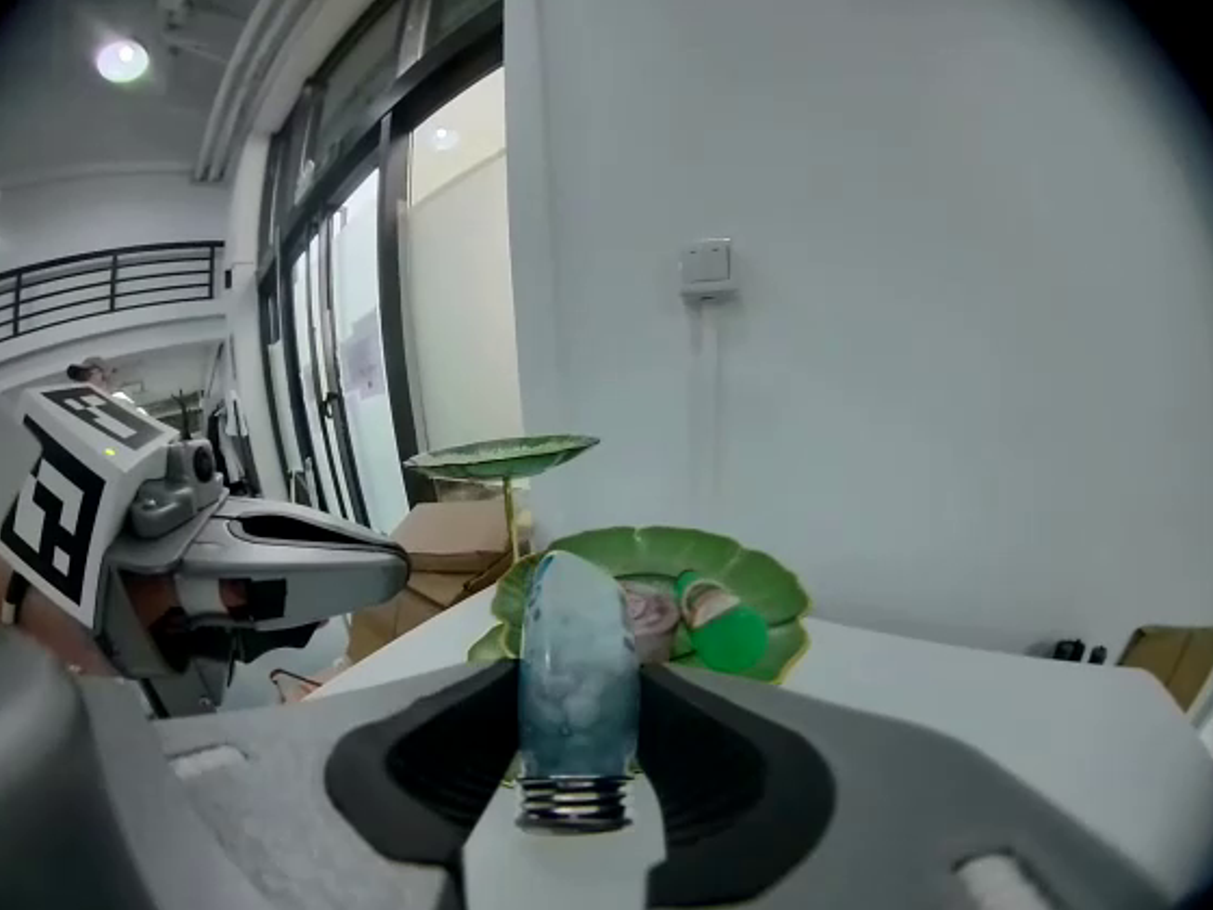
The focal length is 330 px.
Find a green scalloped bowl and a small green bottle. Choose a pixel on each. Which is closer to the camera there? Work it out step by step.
Green scalloped bowl: pixel (505, 460), depth ≈ 23.6 cm
Small green bottle: pixel (726, 629), depth ≈ 14.2 cm
Compare the depths: 14.2 < 23.6
Closer: small green bottle
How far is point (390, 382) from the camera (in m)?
1.29
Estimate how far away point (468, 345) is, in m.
1.13
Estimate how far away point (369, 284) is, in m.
1.29
